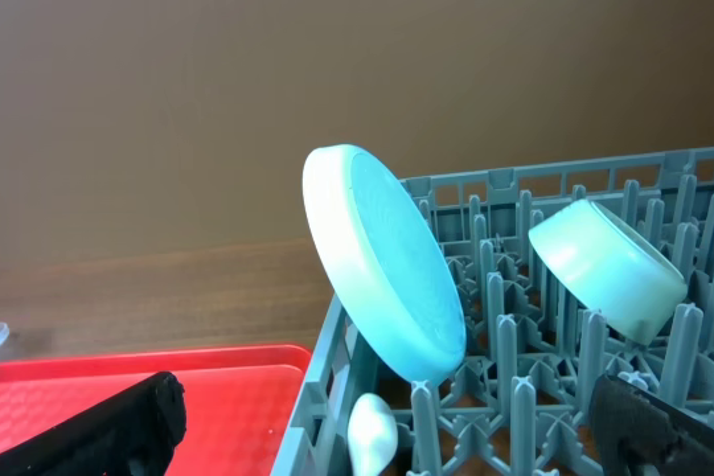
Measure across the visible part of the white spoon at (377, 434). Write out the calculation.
Real size ≈ 3.0 cm
Edge pixels: (348, 434), (397, 434)
Size in pixels = 397 - 348 = 49 px
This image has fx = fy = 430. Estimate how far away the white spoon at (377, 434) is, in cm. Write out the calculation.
Depth = focal length × real size / size in pixels = 430 × 3.0 / 49 = 26.3 cm
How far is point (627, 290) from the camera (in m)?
0.280
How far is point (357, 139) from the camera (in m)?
0.588
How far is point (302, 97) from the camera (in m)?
0.568
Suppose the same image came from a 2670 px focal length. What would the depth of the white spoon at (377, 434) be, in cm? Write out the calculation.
Depth = focal length × real size / size in pixels = 2670 × 3.0 / 49 = 163.5 cm
